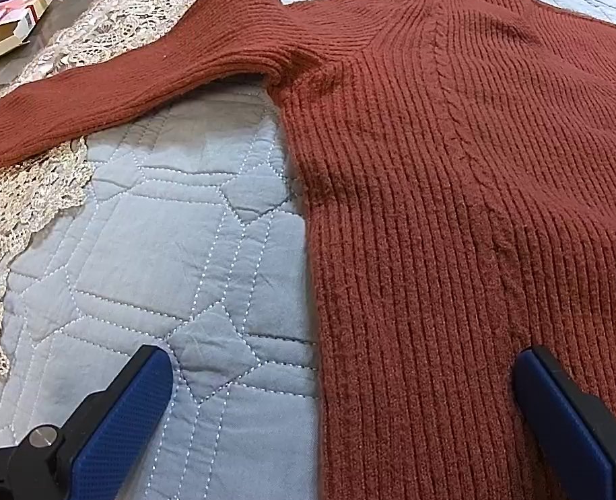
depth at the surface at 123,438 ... 0.08 meters
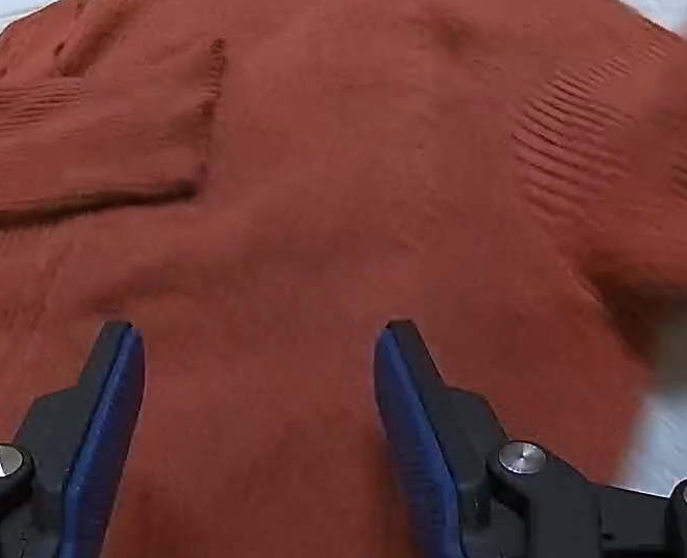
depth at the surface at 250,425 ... 0.15 meters
